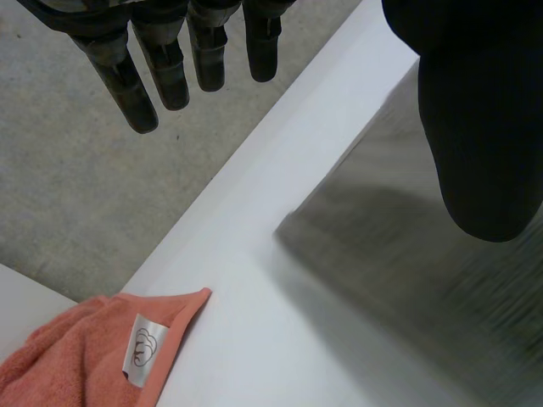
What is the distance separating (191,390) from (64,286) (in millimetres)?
496

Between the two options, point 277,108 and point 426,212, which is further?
point 277,108

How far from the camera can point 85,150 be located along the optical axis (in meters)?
0.575

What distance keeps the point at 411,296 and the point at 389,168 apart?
10.3 cm

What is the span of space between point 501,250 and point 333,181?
0.154m

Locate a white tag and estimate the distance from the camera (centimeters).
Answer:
[140,349], 28.1 centimeters

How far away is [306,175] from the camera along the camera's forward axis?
33.0 cm

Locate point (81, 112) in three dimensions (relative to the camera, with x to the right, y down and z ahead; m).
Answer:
(-0.323, -0.160, 0.561)

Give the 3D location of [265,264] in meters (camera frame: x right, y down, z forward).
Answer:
(-0.006, 0.049, 0.280)

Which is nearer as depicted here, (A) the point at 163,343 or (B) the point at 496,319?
(B) the point at 496,319

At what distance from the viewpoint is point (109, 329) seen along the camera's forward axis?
1.293 ft

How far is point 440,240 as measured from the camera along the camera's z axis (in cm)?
16.7

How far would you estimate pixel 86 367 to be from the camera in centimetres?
35.0

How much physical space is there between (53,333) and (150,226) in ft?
0.855

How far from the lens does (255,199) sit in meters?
0.392

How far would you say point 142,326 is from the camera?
0.951 ft

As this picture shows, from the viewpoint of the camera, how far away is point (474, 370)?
4.80 inches

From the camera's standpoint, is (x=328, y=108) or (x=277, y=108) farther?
(x=277, y=108)

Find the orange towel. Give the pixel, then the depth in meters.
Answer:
(68,365), 0.343 meters
